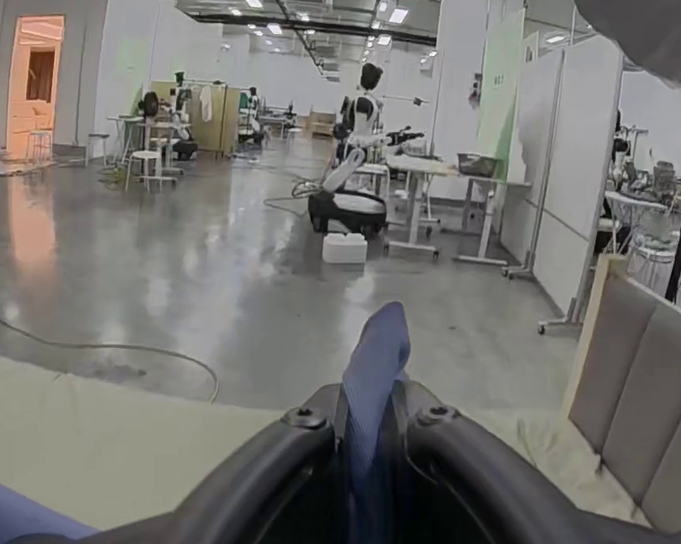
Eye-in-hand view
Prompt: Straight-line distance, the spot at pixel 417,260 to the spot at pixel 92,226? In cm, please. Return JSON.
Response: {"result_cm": 276}

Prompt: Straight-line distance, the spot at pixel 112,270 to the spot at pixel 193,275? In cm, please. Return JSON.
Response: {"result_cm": 54}

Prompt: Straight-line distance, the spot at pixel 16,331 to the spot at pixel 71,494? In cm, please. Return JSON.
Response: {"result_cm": 163}

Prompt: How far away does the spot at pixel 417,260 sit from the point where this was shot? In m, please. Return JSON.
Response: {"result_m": 3.54}

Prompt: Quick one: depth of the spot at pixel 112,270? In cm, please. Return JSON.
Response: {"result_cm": 272}

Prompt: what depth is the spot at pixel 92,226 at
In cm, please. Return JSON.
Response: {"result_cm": 350}

